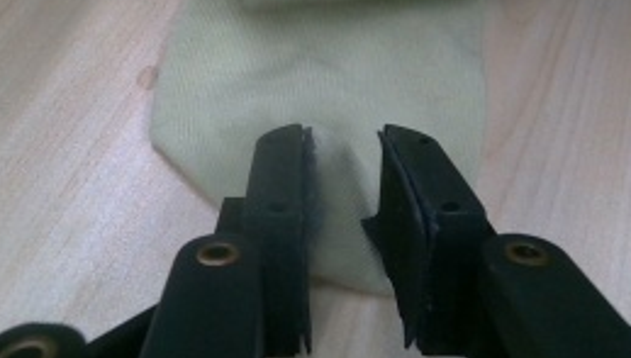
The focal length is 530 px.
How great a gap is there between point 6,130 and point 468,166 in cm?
10.1

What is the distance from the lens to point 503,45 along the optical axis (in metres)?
0.143

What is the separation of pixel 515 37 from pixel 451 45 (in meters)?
0.021

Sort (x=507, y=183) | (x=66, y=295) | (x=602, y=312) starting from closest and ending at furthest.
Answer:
(x=602, y=312), (x=66, y=295), (x=507, y=183)

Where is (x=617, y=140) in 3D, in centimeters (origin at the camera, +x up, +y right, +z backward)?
(1.0, 7.8, -13.8)

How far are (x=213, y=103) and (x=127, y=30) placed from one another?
3.4cm

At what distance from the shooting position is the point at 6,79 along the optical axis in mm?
113

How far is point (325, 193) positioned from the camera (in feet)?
0.326

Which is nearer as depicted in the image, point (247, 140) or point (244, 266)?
point (244, 266)

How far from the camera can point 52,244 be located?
10.3 cm

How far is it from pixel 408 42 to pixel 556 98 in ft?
0.147

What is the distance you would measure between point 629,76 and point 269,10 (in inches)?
4.02

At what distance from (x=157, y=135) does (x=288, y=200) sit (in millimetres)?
52

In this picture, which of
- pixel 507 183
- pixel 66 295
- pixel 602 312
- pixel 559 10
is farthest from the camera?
pixel 559 10

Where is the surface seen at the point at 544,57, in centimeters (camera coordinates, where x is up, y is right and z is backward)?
(3.3, 6.2, -14.4)

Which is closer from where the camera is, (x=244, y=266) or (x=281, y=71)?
(x=244, y=266)

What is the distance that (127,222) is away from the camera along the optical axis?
0.352ft

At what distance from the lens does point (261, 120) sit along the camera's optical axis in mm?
104

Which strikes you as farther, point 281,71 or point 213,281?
point 281,71

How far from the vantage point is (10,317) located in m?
0.097

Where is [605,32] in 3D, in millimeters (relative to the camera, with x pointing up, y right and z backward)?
(42, 83, -152)

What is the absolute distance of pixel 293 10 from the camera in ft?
0.394

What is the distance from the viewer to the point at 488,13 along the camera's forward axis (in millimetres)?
146
